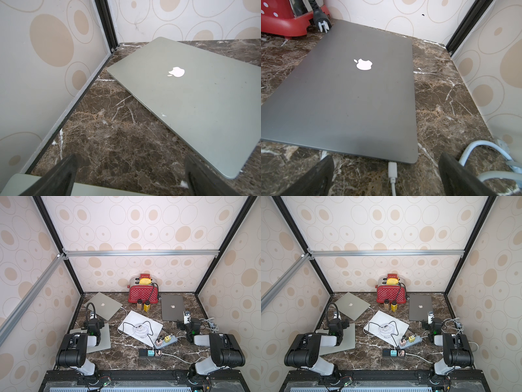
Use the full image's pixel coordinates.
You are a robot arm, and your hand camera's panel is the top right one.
Operator: how far away is the dark grey laptop located at (341,95) from the camera in this shot
Measure in inches. Reply in plain English.
Robot: It's about 6.7 in away.
Operator: Depth to the spot at (505,50), please. Measure in inches. Reply in plain English.
Robot: It's roughly 10.8 in from the lens.
Operator: Judge whether the spot at (315,143) lies more than 6.7 in away from the camera.
Robot: no
